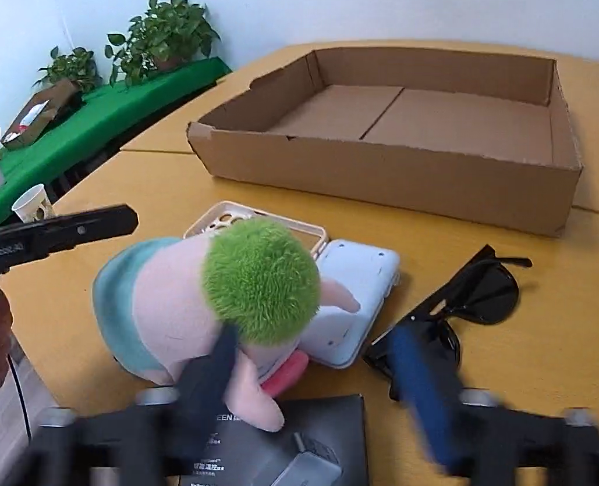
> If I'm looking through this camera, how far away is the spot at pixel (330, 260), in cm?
It's 28.0 cm away.
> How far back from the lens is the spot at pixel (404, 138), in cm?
Estimated at 43.6 cm.
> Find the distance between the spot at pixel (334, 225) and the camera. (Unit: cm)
I'd estimate 34.5 cm.
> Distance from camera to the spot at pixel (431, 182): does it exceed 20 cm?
yes
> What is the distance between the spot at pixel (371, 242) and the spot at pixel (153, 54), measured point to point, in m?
roughly 1.205 m
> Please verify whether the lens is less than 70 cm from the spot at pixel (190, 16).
no
